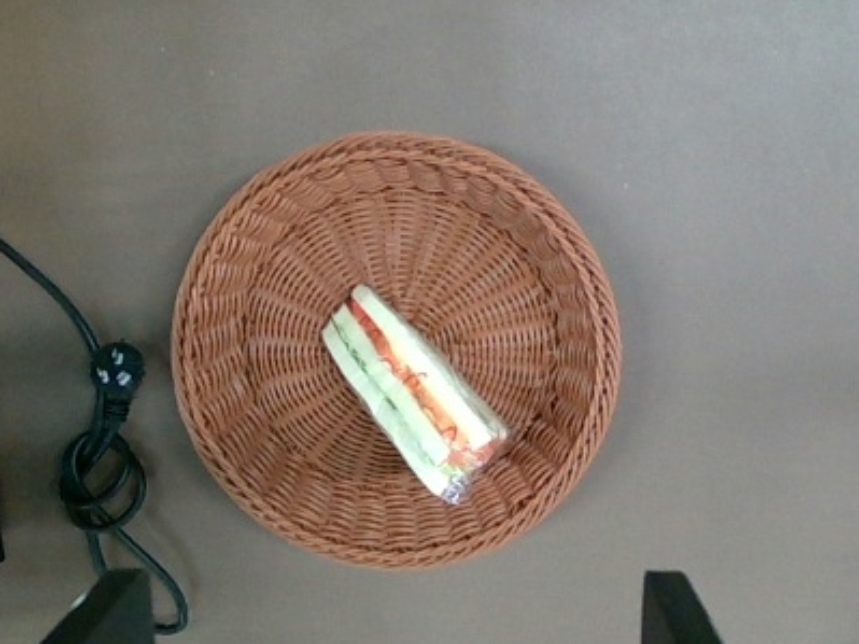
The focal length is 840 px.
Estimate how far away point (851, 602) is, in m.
0.646
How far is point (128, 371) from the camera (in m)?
0.576
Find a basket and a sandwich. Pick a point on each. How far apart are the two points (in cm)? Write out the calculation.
Basket: pixel (278, 326), depth: about 57.9 cm
Sandwich: pixel (412, 399), depth: about 50.7 cm
Difference in the image plane: about 10.6 cm
Depth difference = 57.9 - 50.7 = 7.2 cm
Distance = sqrt(difference in the image plane^2 + depth difference^2) = sqrt(10.6^2 + 7.2^2) = 12.8 cm
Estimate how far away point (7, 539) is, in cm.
62.2
